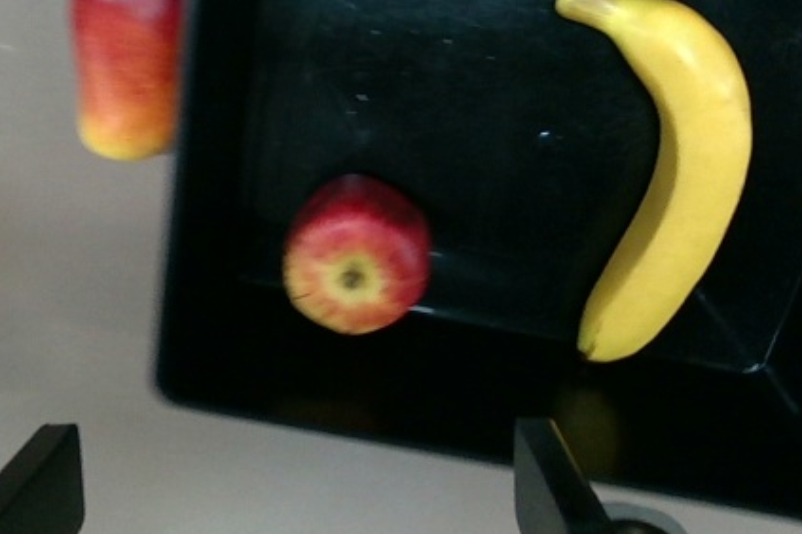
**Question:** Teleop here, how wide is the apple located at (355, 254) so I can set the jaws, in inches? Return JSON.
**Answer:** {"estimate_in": 3}

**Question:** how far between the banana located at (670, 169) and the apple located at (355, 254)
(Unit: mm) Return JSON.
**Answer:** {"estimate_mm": 152}

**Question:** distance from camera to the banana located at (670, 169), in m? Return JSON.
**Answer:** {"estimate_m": 0.34}

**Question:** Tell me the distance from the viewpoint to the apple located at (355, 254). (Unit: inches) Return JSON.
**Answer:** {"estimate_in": 13}

